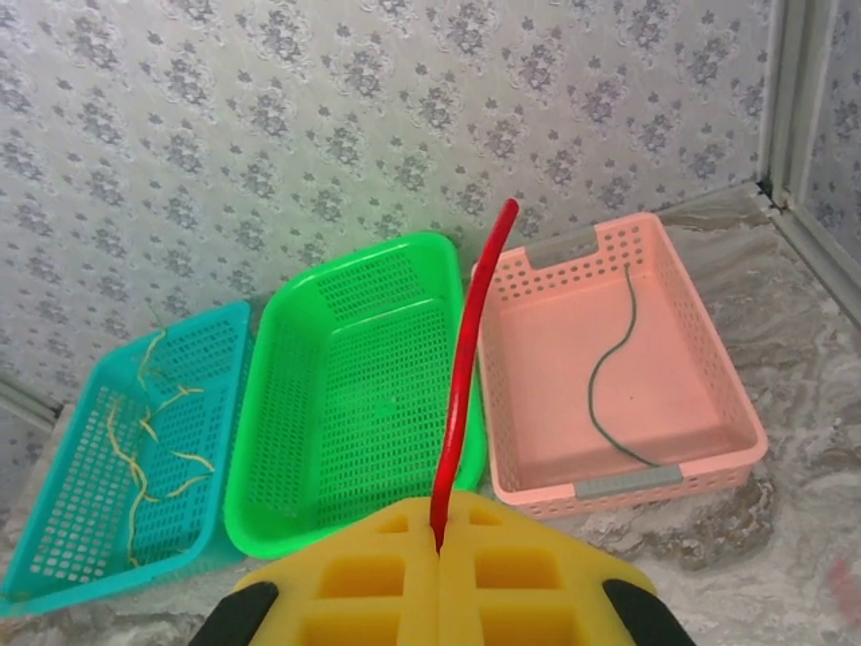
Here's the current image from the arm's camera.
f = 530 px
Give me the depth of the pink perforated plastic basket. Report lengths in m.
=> 0.575 m
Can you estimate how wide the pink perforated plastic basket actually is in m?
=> 0.211 m
